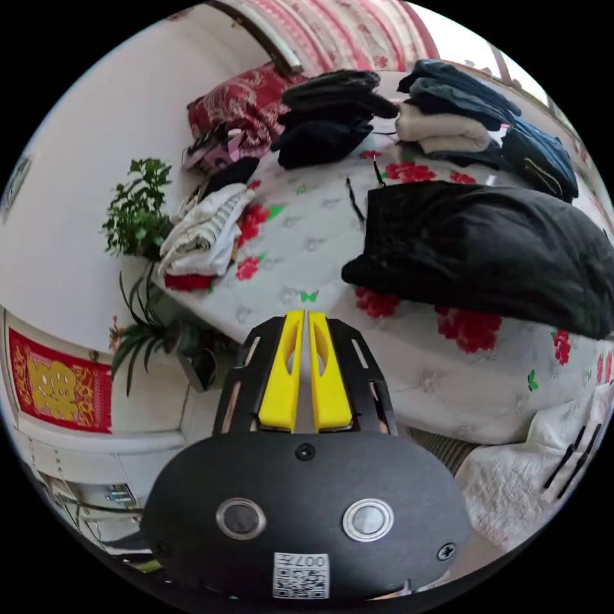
**Estimate the distance from the camera to point (168, 381).**
1.256m

**is the bed seen at (448, 390) further away than 0.097m from cam
Return a boolean.**
True

**farther from camera: point (183, 171) or point (315, 273)?**
Point (183, 171)

